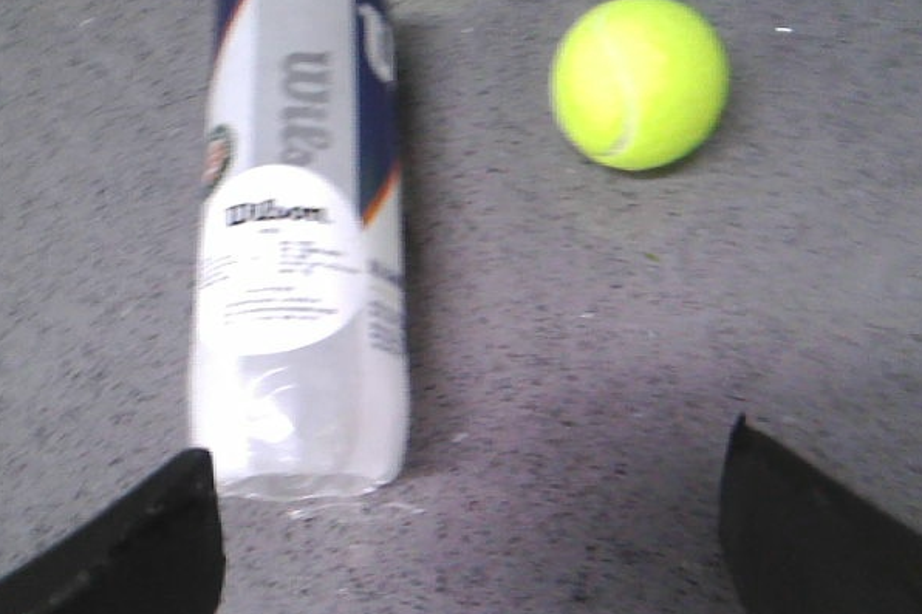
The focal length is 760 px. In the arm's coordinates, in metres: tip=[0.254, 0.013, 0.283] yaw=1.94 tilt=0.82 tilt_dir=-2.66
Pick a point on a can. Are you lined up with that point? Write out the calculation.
Can: at (297, 358)
Going straight down, the gripper lands at: (532, 589)
Gap right in the picture: about -0.067 m
Gap up in the picture: about 0.063 m
Picture right, in the arm's axes = (cos(yaw), sin(yaw)) = (cos(1.94), sin(1.94)) = (-0.361, 0.933)
Picture up, in the arm's axes = (-sin(yaw), cos(yaw)) = (-0.933, -0.361)
Move = gap right * picture right + gap up * picture up = -0.067 * (-0.361, 0.933) + 0.063 * (-0.933, -0.361) = (-0.035, -0.085) m
Target = tip + move = (0.254, 0.013) + (-0.035, -0.085) = (0.219, -0.072) m
Length of the move = sqrt((-0.035)^2 + (-0.085)^2) = 0.092 m
Lined up (within 0.02 m)? 0.092 >= 0.02, so no
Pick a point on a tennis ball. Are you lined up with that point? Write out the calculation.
Tennis ball: at (641, 67)
Going straight down, the gripper lands at: (532, 589)
Gap right in the picture: about 0.052 m
Gap up in the picture: about 0.172 m
Picture right, in the arm's axes = (cos(yaw), sin(yaw)) = (cos(1.94), sin(1.94)) = (-0.361, 0.933)
Picture up, in the arm's axes = (-sin(yaw), cos(yaw)) = (-0.933, -0.361)
Move = gap right * picture right + gap up * picture up = 0.052 * (-0.361, 0.933) + 0.172 * (-0.933, -0.361) = (-0.179, -0.014) m
Target = tip + move = (0.254, 0.013) + (-0.179, -0.014) = (0.075, -0.001) m
Length of the move = sqrt((-0.179)^2 + (-0.014)^2) = 0.180 m
Lined up (within 0.02 m)? 0.180 >= 0.02, so no
